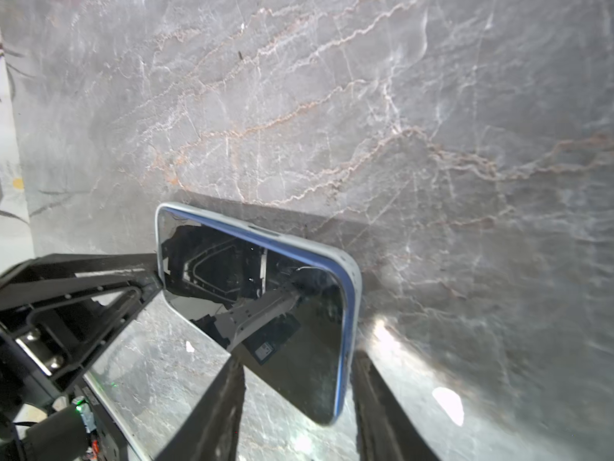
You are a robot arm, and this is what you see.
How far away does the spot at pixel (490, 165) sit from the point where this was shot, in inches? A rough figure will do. 3 inches
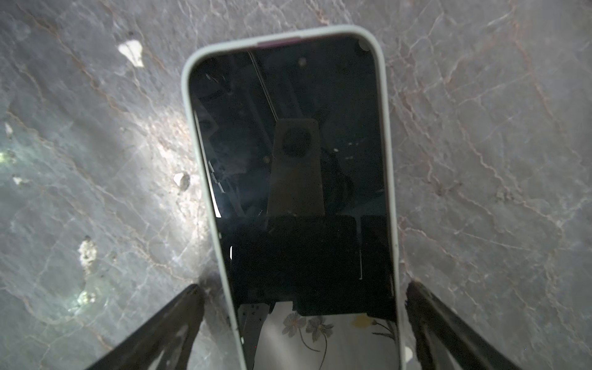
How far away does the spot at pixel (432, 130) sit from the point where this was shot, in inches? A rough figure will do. 4 inches
